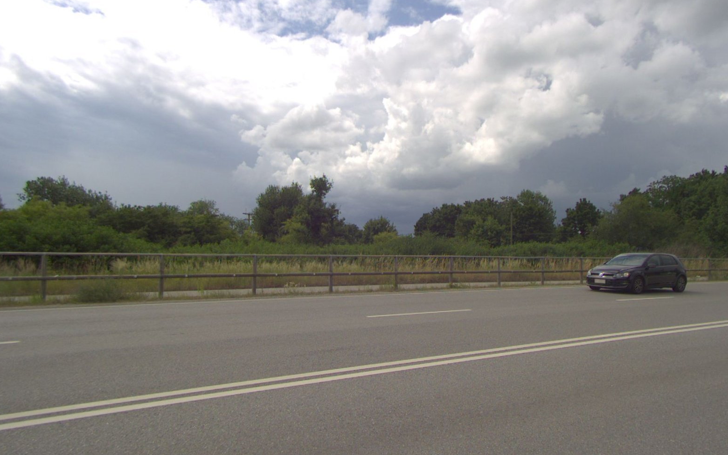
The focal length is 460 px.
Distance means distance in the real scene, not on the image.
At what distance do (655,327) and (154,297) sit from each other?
11044 mm

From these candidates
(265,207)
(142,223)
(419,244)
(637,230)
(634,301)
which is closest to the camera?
(634,301)

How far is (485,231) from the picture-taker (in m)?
64.5

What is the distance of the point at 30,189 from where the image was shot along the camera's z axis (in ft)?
133

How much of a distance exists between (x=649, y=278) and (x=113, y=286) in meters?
17.7

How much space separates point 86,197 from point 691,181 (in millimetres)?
88409

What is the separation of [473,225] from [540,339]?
197 feet

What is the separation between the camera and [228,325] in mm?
7955

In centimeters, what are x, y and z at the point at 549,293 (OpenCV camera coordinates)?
(574, 199, 1436)

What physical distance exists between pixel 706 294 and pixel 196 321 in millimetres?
15996

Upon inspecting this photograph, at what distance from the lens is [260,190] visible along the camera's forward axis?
203 feet

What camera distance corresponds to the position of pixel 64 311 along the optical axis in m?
9.02

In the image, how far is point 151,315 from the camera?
883 centimetres

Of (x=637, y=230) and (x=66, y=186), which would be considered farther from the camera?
(x=66, y=186)

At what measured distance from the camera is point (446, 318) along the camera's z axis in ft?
30.4

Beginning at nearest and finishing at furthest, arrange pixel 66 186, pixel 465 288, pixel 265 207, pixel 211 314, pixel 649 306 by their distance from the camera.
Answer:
1. pixel 211 314
2. pixel 649 306
3. pixel 465 288
4. pixel 66 186
5. pixel 265 207

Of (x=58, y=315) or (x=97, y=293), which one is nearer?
(x=58, y=315)

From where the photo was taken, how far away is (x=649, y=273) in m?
17.0

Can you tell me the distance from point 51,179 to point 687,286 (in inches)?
1949

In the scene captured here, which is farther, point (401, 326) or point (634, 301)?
point (634, 301)

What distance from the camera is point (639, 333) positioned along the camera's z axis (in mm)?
8066

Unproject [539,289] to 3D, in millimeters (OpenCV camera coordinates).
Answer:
(5992, 2034, 15818)

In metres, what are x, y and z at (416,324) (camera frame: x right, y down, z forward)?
(0.97, 1.73, 8.51)
